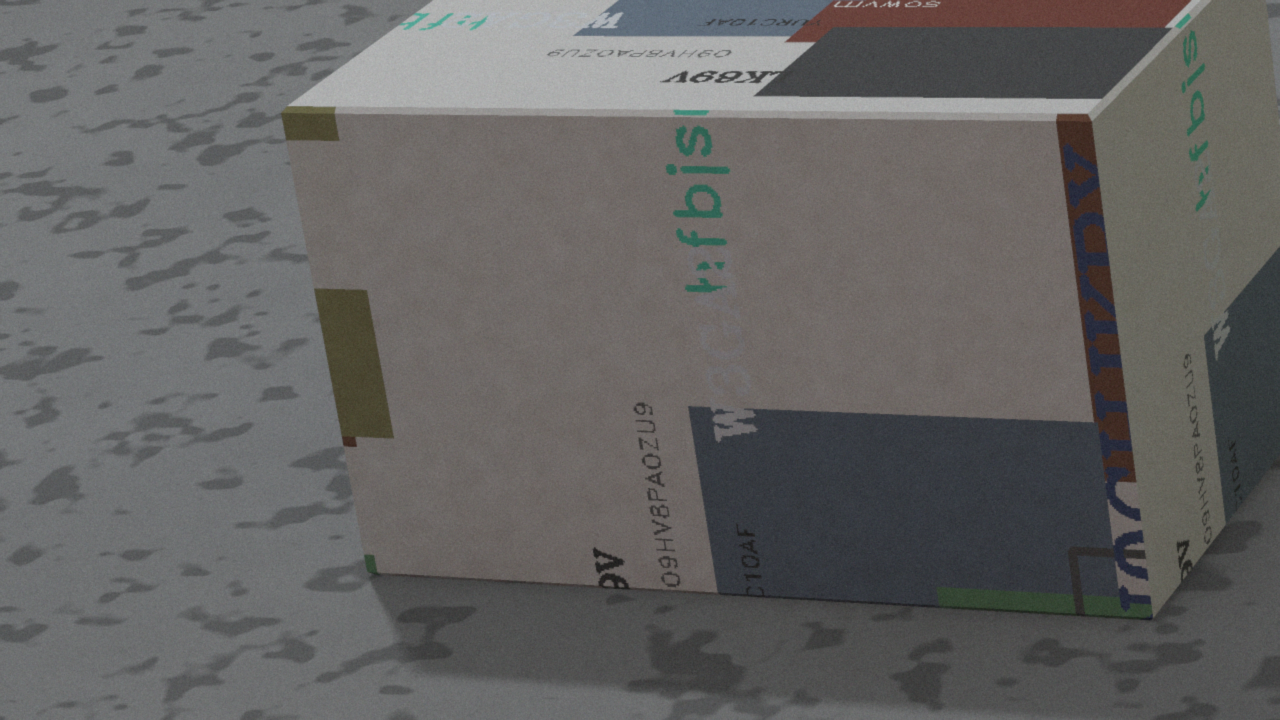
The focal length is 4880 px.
Looking at this photo, what's the depth of the surface at [1085, 195] in inches?
Answer:
roughly 26.0 inches
The surface at [1269, 49] is how far from the surface at [1119, 370] in inches?
Answer:
roughly 2.9 inches
How far is the surface at [383, 73] from me, looking through this camera in inches?
Answer:
roughly 28.3 inches
how far away is the surface at [1269, 49] from the camera in this shot
(in inches)
Answer:
roughly 28.2 inches
Looking at this photo, what's the depth of the surface at [234, 603] in inches?
Answer:
roughly 29.0 inches
Estimate the camera's range to the surface at [101, 27]. (in inches)
Answer:
roughly 40.5 inches
